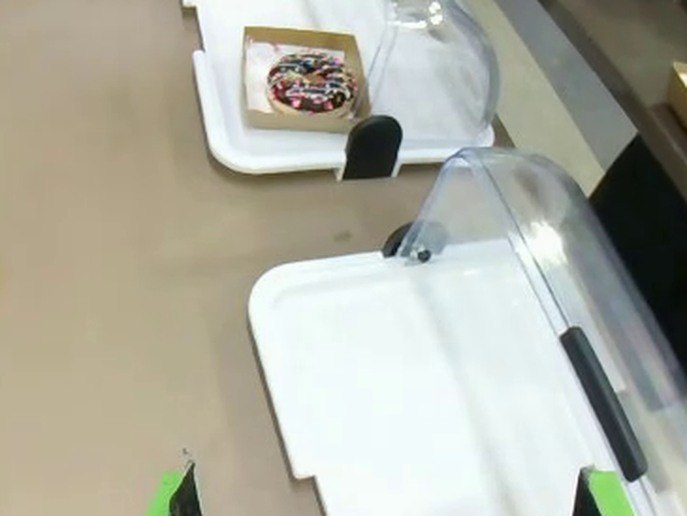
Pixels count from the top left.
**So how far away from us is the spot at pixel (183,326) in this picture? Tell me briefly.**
55.1 centimeters or so.

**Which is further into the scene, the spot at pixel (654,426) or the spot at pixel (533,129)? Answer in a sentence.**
The spot at pixel (533,129), it's more distant.

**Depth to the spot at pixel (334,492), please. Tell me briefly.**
Approximately 47.5 centimeters.

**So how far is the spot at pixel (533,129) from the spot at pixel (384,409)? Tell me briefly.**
Just about 191.5 centimeters.

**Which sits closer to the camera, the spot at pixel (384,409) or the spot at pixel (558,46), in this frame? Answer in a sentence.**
The spot at pixel (384,409) is nearer the lens.

